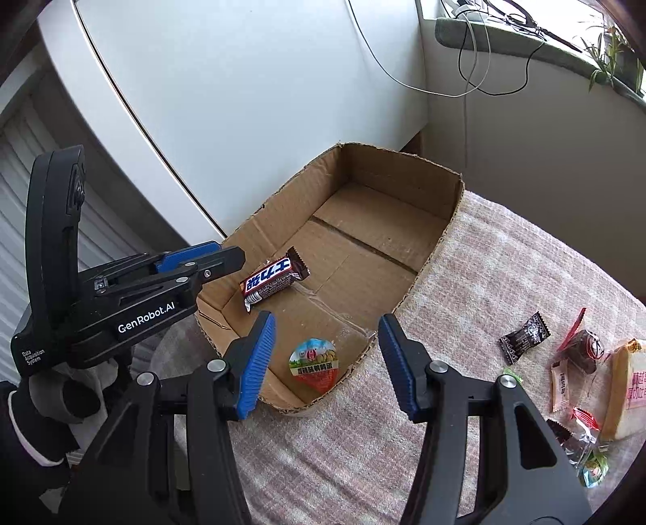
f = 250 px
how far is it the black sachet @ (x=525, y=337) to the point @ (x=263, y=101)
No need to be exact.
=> The point @ (x=263, y=101) lies at a distance from the black sachet @ (x=525, y=337) of about 38 cm.
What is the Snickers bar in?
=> The Snickers bar is in the open cardboard box.
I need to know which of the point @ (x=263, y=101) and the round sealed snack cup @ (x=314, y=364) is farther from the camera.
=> Checking the point @ (x=263, y=101) against the round sealed snack cup @ (x=314, y=364), the farther from the camera turns out to be the point @ (x=263, y=101).
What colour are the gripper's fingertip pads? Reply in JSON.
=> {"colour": "blue"}
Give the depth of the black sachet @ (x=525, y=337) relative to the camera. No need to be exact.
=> The camera's distance to the black sachet @ (x=525, y=337) comes out to 16 cm.
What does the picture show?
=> A black robotic gripper with blue tips is held over a table where an open container holds two packaged snacks and more wrapped snacks lie to the right.
